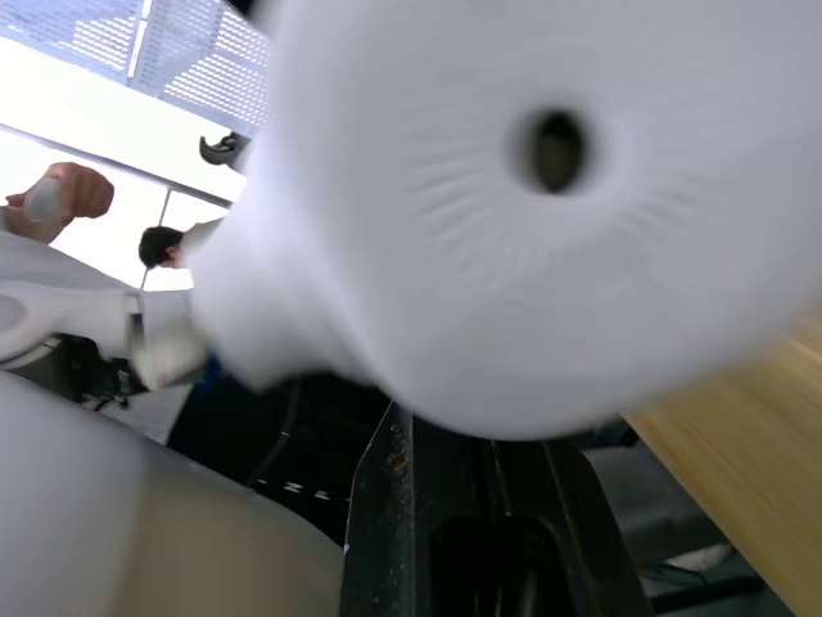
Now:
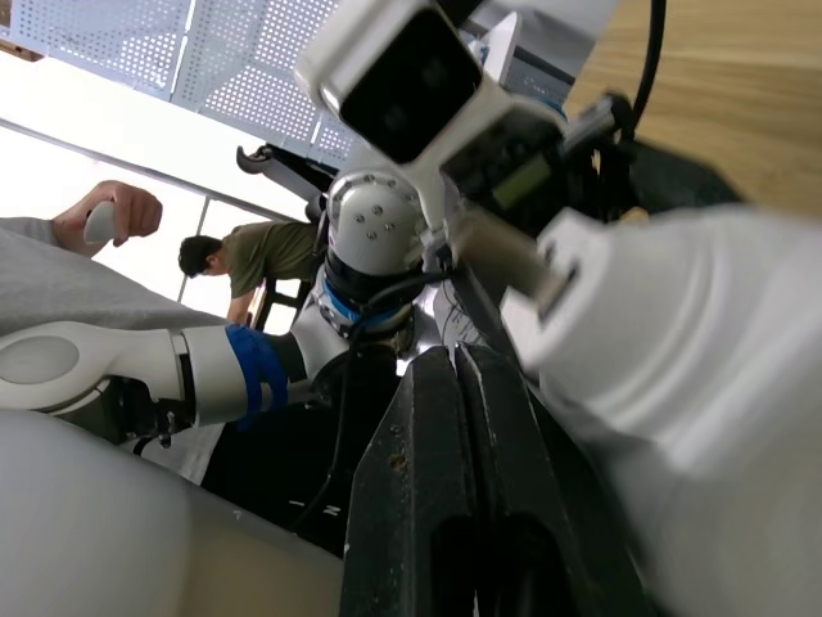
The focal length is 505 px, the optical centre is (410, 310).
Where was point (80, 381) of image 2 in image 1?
[27, 336]
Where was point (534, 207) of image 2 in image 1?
hidden
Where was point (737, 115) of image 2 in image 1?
hidden
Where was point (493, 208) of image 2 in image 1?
hidden
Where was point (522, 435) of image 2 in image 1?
on the gripper
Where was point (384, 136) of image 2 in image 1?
moved
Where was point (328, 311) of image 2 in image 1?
moved
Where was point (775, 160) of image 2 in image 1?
hidden
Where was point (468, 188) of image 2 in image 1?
hidden
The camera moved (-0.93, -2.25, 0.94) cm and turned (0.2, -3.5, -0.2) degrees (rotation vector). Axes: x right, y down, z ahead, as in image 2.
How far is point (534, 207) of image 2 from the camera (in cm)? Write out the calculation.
In image 1: hidden, so can't triangulate
Depth ~ 15.9 cm
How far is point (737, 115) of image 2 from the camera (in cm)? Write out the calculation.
In image 1: hidden, so can't triangulate
Depth ~ 33.0 cm
